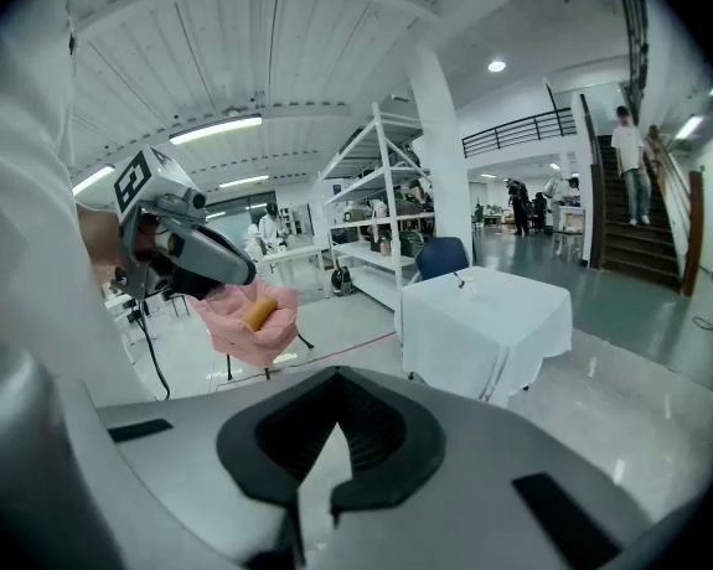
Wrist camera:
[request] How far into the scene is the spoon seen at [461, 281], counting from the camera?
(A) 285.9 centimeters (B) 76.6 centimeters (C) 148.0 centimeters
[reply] B
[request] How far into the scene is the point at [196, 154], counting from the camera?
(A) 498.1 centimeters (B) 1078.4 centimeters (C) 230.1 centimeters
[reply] C
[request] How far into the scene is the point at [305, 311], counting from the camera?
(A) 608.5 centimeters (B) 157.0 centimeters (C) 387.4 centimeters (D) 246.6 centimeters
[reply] D
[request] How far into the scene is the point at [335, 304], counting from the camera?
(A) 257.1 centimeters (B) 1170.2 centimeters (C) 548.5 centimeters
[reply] A
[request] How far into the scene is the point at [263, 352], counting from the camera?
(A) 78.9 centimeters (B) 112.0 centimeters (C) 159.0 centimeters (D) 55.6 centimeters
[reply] B
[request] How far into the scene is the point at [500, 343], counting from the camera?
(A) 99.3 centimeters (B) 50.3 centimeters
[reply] B
